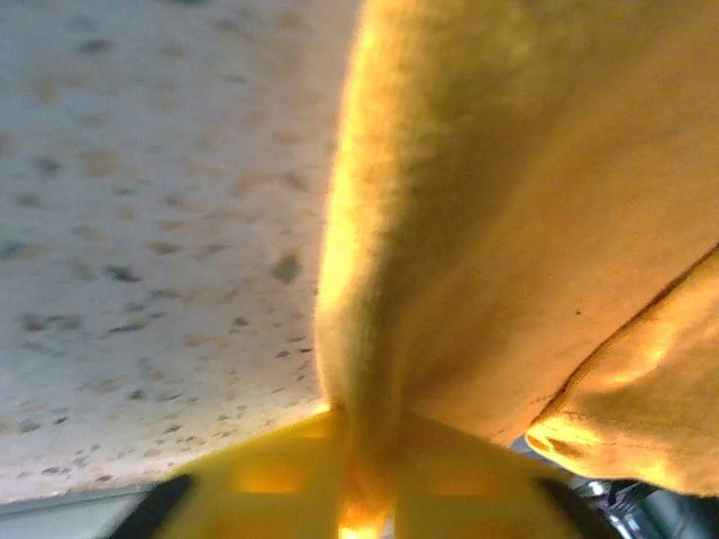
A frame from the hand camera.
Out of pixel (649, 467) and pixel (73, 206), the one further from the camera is pixel (649, 467).
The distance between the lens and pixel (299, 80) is 3.9 cm.
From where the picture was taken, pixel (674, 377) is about 10.7 cm away.
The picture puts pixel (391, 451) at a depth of 7.1 cm.
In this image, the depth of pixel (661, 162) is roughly 6.7 cm.
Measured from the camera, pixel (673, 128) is 6.2 cm away.
